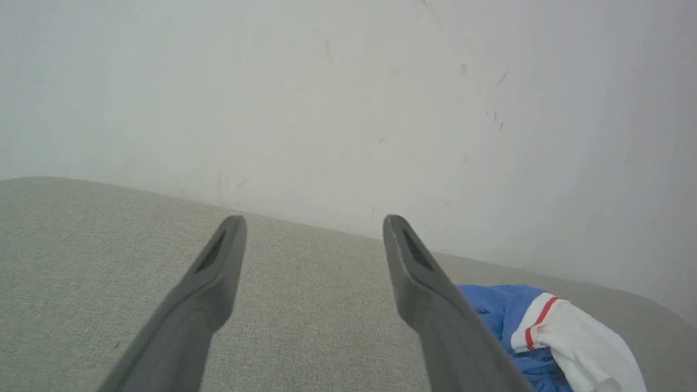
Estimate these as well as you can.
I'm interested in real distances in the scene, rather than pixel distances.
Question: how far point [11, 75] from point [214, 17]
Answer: 12.4 in

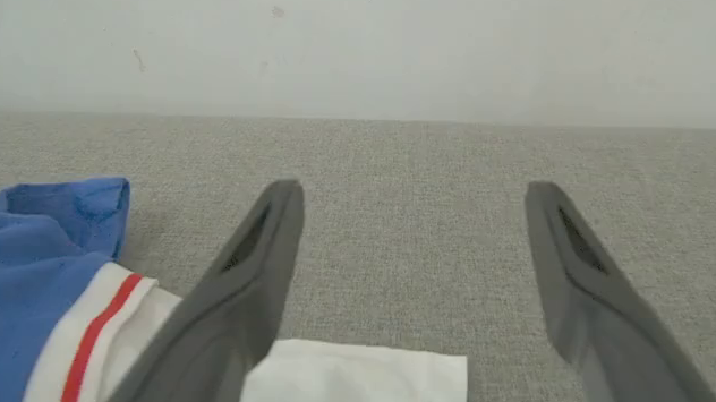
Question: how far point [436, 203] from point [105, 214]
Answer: 6.3 in

